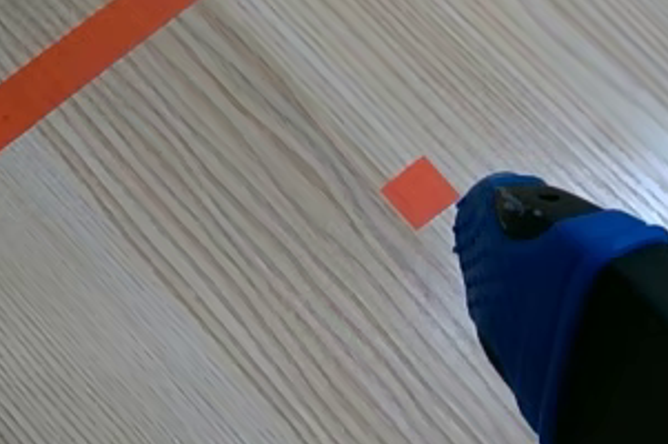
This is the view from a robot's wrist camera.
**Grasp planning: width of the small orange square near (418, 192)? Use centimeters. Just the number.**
2.0

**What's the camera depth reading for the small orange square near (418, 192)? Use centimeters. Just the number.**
30.2

